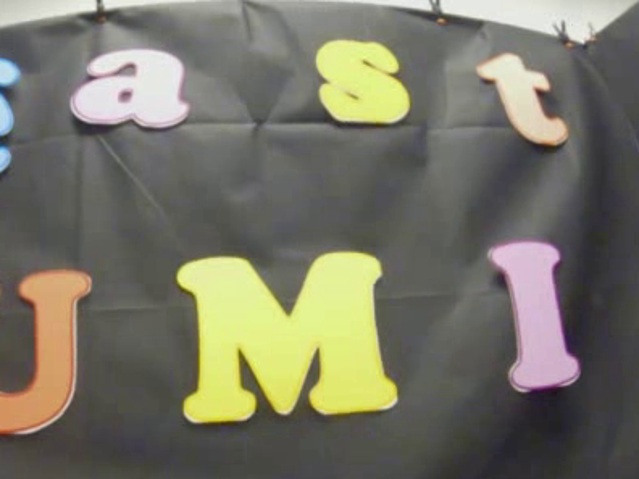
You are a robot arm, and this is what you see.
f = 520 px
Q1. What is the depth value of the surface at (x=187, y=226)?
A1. approximately 33.8 in

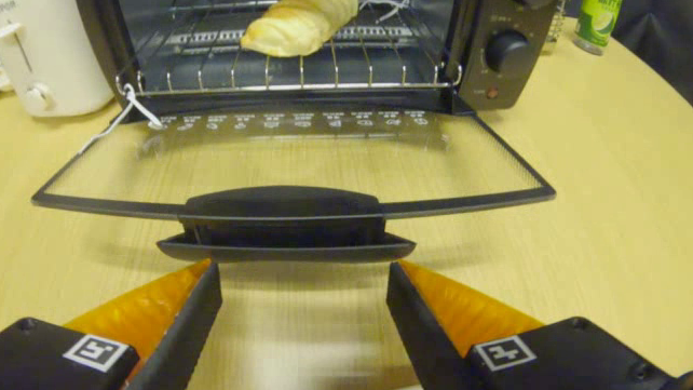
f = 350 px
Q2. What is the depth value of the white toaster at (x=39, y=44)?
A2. approximately 6.7 in

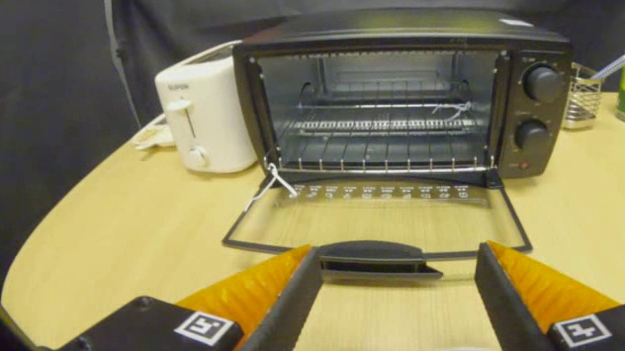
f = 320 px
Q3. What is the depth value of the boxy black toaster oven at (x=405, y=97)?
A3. approximately 18.1 in

